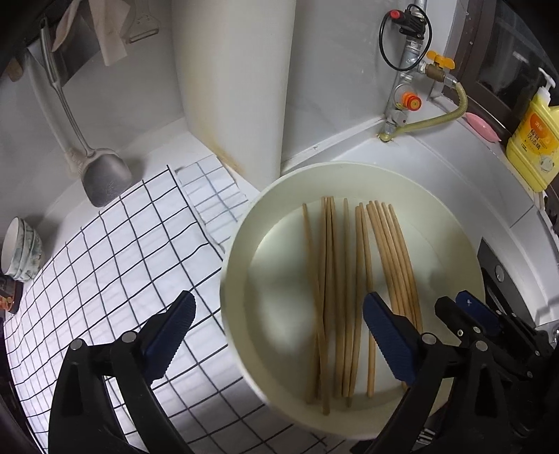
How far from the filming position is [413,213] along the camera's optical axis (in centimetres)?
25.7

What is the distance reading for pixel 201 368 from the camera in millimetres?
189

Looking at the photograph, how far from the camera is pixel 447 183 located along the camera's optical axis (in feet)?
1.15

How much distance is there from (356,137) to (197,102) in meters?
0.29

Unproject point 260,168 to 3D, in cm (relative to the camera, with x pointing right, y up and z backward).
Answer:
(-2.5, 8.6, -27.4)

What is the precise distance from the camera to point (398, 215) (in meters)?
0.27

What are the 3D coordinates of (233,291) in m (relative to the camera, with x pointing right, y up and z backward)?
(-0.040, -0.051, -0.178)

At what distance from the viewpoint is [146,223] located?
27.5 cm

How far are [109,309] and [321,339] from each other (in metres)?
0.27

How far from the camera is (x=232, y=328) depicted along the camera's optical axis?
0.15 meters

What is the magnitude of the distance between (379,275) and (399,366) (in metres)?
0.17

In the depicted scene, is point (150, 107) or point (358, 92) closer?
point (358, 92)

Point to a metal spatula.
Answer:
[101, 178]

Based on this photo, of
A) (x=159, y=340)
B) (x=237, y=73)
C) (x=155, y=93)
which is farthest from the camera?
(x=155, y=93)

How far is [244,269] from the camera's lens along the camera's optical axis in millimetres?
216

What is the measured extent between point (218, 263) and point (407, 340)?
0.723 ft

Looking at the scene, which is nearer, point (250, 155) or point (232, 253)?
point (232, 253)

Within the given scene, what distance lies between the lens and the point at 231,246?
0.18m

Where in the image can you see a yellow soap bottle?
[535, 140]

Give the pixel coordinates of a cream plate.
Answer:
(252, 244)
